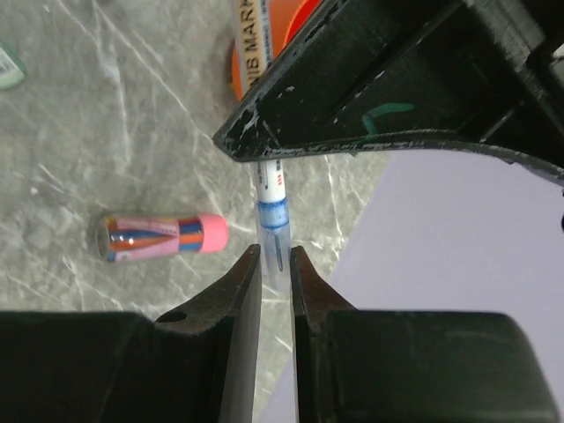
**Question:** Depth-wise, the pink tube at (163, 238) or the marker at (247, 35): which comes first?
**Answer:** the marker

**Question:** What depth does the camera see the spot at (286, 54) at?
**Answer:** 105 mm

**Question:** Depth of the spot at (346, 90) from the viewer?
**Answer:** 111 mm

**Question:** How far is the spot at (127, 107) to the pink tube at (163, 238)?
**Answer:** 126 mm

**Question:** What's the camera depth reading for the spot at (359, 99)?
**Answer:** 112 mm

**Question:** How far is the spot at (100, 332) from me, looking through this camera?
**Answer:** 34 mm

